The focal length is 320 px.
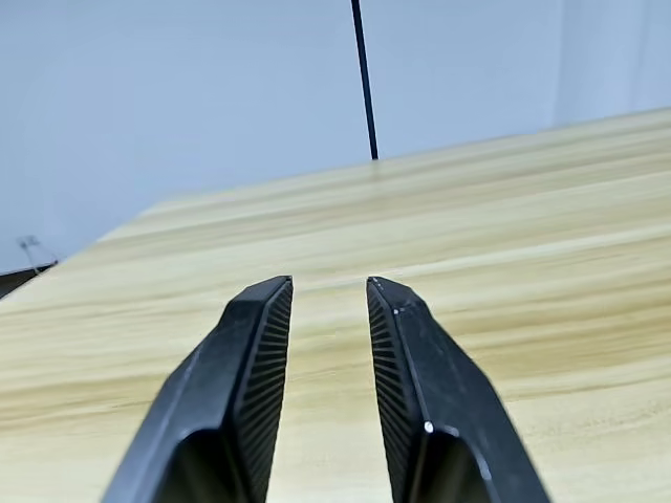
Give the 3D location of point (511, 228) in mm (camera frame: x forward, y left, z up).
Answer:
(333, -182, 42)

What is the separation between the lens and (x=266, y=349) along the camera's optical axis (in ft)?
0.226

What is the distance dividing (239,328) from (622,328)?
230 millimetres

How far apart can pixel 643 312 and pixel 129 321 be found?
15.85 inches

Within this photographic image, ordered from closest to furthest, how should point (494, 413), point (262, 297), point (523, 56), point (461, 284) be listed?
point (494, 413), point (262, 297), point (461, 284), point (523, 56)

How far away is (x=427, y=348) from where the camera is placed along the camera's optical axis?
2.47 inches

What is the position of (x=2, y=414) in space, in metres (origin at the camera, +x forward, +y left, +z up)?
(0.215, 0.233, -0.101)

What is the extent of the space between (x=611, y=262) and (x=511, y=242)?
0.254 ft

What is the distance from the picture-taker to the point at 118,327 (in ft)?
0.956

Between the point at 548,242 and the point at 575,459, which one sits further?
the point at 548,242

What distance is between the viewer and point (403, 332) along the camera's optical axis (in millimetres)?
65

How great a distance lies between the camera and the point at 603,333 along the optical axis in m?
0.190

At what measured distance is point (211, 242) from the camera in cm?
47.4

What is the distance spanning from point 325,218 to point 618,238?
0.338 m

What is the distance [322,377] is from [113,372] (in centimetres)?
16.2

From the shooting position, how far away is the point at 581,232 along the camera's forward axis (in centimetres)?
30.2

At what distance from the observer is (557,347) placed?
187 millimetres

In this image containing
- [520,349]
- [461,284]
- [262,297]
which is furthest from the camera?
[461,284]

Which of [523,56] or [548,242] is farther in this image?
[523,56]

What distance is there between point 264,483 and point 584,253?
1.011 feet

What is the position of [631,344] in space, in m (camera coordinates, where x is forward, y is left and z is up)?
(0.180, -0.168, -0.043)

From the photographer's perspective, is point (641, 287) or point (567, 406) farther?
point (641, 287)

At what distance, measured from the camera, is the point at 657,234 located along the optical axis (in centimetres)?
27.4
